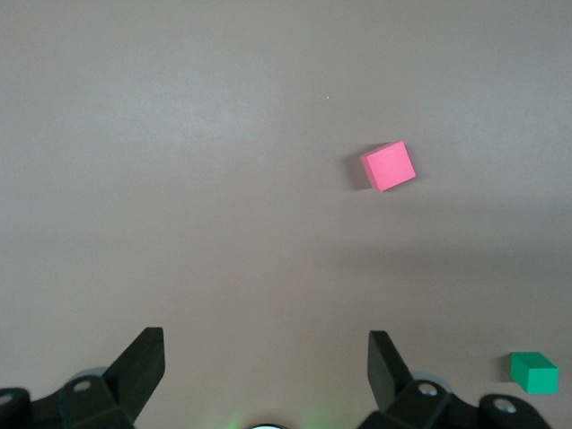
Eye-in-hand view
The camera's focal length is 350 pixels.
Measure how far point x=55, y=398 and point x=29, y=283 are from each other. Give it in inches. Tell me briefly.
Estimated: 27.8 in.

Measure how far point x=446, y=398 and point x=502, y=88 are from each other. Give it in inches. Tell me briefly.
Estimated: 24.0 in.

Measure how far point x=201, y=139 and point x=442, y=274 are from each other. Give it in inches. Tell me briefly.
Estimated: 19.2 in.

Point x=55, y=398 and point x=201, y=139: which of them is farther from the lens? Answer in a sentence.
My answer is point x=201, y=139.

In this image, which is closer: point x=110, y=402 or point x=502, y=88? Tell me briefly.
Point x=110, y=402, I think.

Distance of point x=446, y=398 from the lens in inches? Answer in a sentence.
That's 3.9 in.

